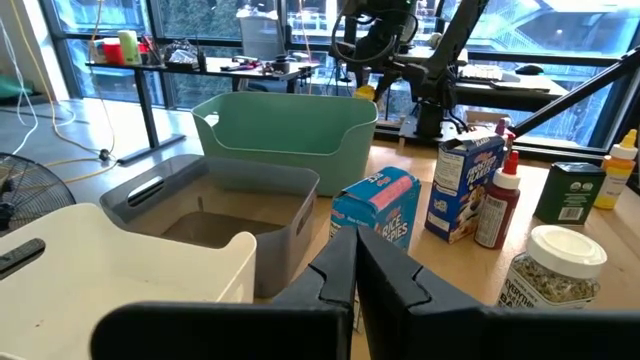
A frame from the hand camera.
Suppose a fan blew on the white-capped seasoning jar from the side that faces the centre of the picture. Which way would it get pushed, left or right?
right
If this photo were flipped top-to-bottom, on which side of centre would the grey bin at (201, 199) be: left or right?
left
